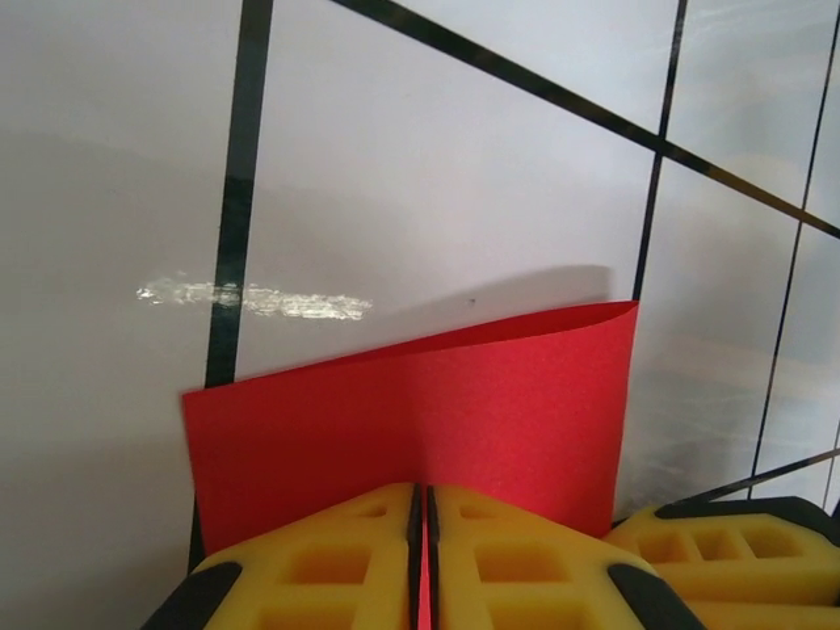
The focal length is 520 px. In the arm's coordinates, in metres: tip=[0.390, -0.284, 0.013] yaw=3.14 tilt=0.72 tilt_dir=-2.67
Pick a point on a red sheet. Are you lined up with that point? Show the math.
Red sheet: pixel (512, 407)
Spot straight below the gripper: (415, 500)
Gap right in the image ≈ 0.022 m
Gap up in the image ≈ 0.015 m
Image right, in the arm's axes = (cos(yaw), sin(yaw)) = (cos(3.14), sin(3.14)) = (-1.000, 0.002)
Image up, in the arm's axes = (-sin(yaw), cos(yaw)) = (-0.002, -1.000)
Move = gap right · image right + gap up · image up = 0.022 · (-1.000, 0.002) + 0.015 · (-0.002, -1.000) = (-0.022, -0.015) m
New position = tip + move = (0.390, -0.284) + (-0.022, -0.015) = (0.368, -0.299) m
Distance to move = √((-0.022)² + (-0.015)²) = 0.027 m
Lined up (within 0.02 m)? 0.027 ≥ 0.02, so no
